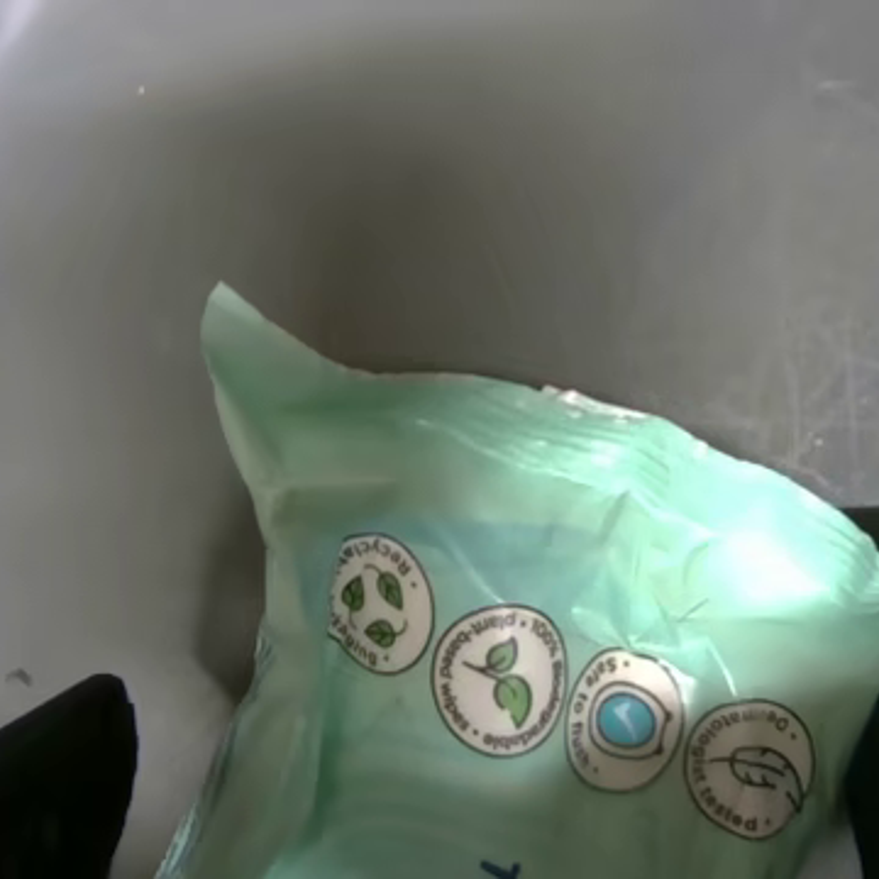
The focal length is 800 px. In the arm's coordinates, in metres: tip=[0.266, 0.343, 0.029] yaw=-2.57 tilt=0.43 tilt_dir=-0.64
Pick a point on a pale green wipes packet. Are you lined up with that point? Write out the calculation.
Pale green wipes packet: at (550, 638)
Where the gripper would land: (474, 722)
Gap right in the image ≈ 0.009 m
Gap up in the image ≈ 0.013 m
Image right, in the arm's axes = (cos(yaw), sin(yaw)) = (cos(-2.57), sin(-2.57)) = (-0.841, -0.541)
Image up, in the arm's axes = (-sin(yaw), cos(yaw)) = (0.541, -0.841)
Move = gap right * image right + gap up * image up = 0.009 * (-0.841, -0.541) + 0.013 * (0.541, -0.841) = (-0.001, -0.016) m
Goal = tip + move = (0.266, 0.343) + (-0.001, -0.016) = (0.265, 0.327) m
Length of the move = sqrt((-0.001)^2 + (-0.016)^2) = 0.016 m
Lined up (within 0.02 m)? 0.016 < 0.02, so yes
